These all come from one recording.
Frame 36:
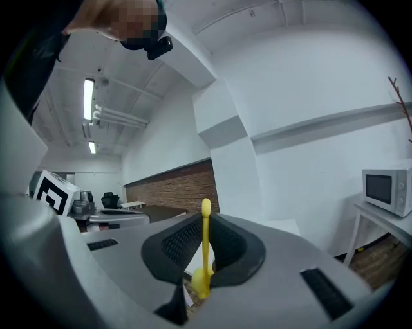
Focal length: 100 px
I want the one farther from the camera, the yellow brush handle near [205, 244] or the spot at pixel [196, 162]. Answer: spot at pixel [196, 162]
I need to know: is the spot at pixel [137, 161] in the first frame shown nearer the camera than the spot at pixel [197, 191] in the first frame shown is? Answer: nope
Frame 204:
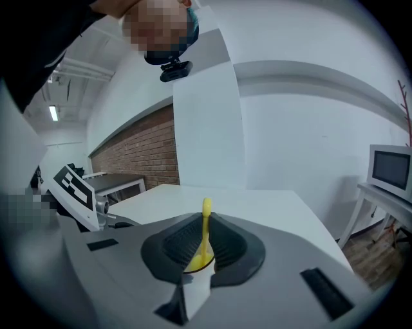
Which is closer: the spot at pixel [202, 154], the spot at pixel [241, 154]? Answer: spot at pixel [241, 154]
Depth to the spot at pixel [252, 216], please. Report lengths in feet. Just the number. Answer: 0.9
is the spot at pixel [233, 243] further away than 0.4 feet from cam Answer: nope
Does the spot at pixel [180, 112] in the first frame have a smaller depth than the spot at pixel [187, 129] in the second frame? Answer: nope
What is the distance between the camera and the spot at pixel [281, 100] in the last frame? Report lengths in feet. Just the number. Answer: 1.5
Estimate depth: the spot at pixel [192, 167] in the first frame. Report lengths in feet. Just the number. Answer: 4.3
